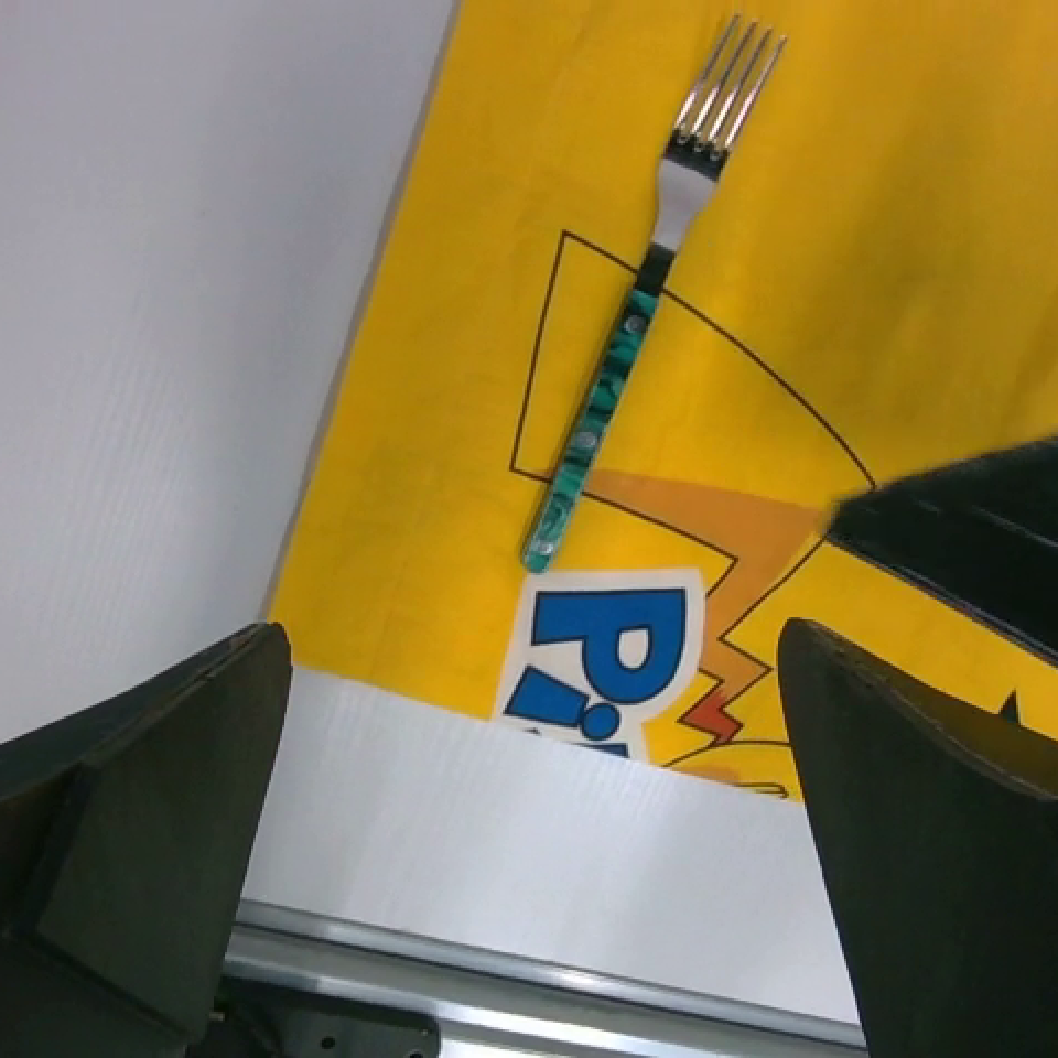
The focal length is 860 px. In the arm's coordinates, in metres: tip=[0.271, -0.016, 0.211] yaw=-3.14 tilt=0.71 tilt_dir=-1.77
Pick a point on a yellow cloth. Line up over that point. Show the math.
Yellow cloth: pixel (957, 241)
Going straight down, the gripper lands at: (454, 492)
Error right in the picture: about 0.203 m
Error up in the picture: about 0.098 m
Picture right, in the arm's axes = (cos(yaw), sin(yaw)) = (cos(-3.14), sin(-3.14)) = (-1.000, -0.002)
Picture up, in the arm's axes = (-sin(yaw), cos(yaw)) = (0.002, -1.000)
Move = error right * picture right + error up * picture up = 0.203 * (-1.000, -0.002) + 0.098 * (0.002, -1.000) = (-0.203, -0.098) m
Target = tip + move = (0.271, -0.016) + (-0.203, -0.098) = (0.068, -0.114) m
Distance to move = sqrt((-0.203)^2 + (-0.098)^2) = 0.225 m
Lined up before the move (within 0.02 m)? 0.225 >= 0.02, so no
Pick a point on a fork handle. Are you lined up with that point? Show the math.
Fork handle: pixel (624, 347)
Going straight down, the gripper lands at: (454, 492)
Error right in the picture: about 0.064 m
Error up in the picture: about 0.055 m
Picture right, in the arm's axes = (cos(yaw), sin(yaw)) = (cos(-3.14), sin(-3.14)) = (-1.000, -0.002)
Picture up, in the arm's axes = (-sin(yaw), cos(yaw)) = (0.002, -1.000)
Move = error right * picture right + error up * picture up = 0.064 * (-1.000, -0.002) + 0.055 * (0.002, -1.000) = (-0.064, -0.055) m
Target = tip + move = (0.271, -0.016) + (-0.064, -0.055) = (0.207, -0.071) m
Distance to move = sqrt((-0.064)^2 + (-0.055)^2) = 0.084 m
Lined up (within 0.02 m)? 0.084 >= 0.02, so no
